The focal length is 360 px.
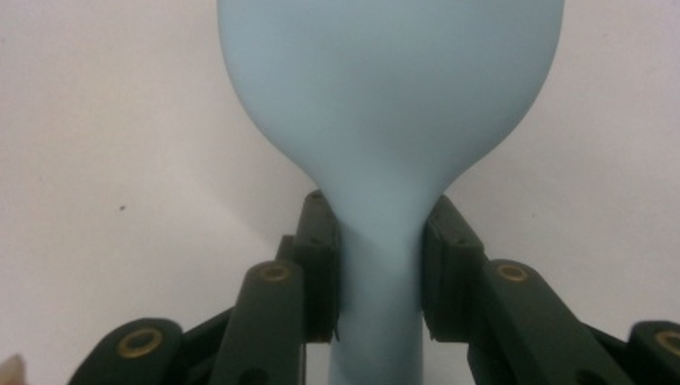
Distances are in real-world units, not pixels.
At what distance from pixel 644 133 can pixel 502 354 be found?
0.157 metres

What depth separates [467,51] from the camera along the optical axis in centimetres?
7.0

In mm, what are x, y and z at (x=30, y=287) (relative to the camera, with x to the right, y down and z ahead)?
(-136, 42, 156)

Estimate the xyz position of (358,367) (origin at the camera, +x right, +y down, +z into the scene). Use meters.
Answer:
(0.004, 0.041, 0.083)

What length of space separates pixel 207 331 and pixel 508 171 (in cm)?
14.1

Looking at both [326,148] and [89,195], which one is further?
[89,195]

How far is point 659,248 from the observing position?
146 millimetres

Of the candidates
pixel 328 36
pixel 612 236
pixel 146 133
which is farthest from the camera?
pixel 146 133

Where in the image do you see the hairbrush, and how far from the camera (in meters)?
(389,100), 0.072 meters

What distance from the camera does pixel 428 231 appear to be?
0.082 m

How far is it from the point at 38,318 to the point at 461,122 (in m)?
0.187

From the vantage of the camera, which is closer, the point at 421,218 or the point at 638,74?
the point at 421,218

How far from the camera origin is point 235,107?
6.85 inches

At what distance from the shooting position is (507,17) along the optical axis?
0.070 m

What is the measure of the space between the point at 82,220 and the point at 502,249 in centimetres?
18.8

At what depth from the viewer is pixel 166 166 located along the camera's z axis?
169 millimetres

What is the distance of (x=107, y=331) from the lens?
150 mm

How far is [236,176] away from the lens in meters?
0.166
